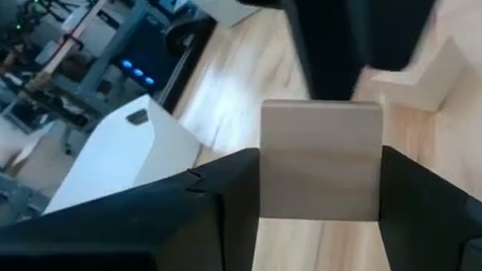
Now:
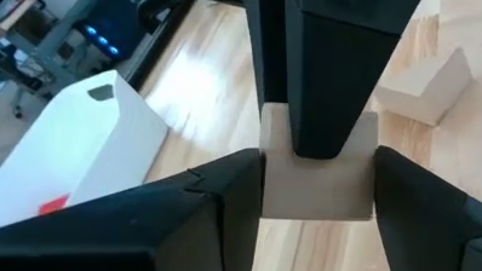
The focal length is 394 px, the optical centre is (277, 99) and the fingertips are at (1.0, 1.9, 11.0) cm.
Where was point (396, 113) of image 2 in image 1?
[399, 104]
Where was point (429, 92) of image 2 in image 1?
[425, 80]
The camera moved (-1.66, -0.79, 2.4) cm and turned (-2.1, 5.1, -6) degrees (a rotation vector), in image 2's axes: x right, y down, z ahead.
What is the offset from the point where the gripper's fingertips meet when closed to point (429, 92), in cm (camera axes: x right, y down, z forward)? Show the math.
In image 1: (425, 80)
Lens distortion: small
With the camera's turn undone = (425, 80) rotated by (2.1, -5.1, 6) degrees = (388, 80)
Parallax in x = 388 − 429 = -41 px
Pixels from centre = 388 − 277 = 111 px
Depth = (focal length × move right − pixels from centre × move ahead) / parallax = (394 × (-1.66) − 111 × 2.4) / (-41) = (-654.04 − 266.4) / (-41) = -920.44 / (-41) = 22.4 cm
Right of the camera = (x − centre x) × depth / focal length = (429 − 277) × 22.4 / 394 = 8.6 cm
Down from the camera = (y − centre y) × depth / focal length = (92 − 99) × 22.4 / 394 = -0.4 cm
From the fingertips = (right, down, depth) − fingertips = (8.6, -0.4, 22.4) − (1.0, 1.9, 11.0) = (7.6, -2.3, 11.4) cm
If I closed now, would that point be between the fingertips? no
